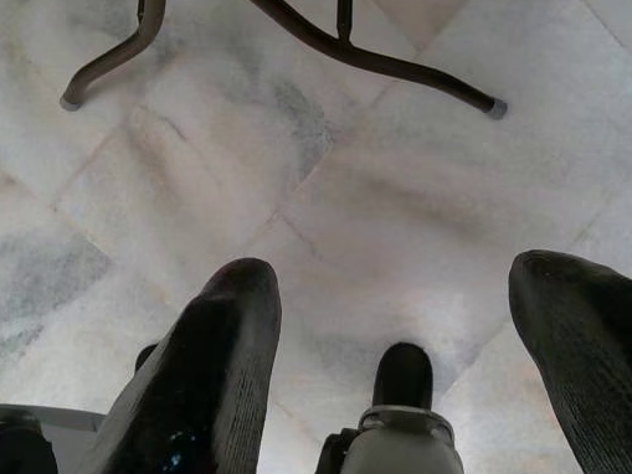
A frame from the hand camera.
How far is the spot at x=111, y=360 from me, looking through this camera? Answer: It's 27 inches away.
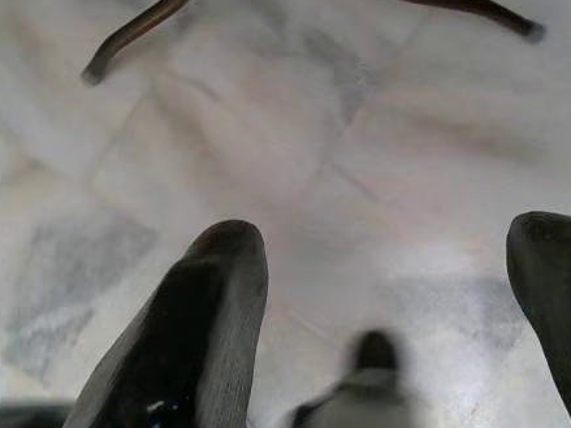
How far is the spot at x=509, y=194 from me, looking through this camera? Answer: It's 25 inches away.
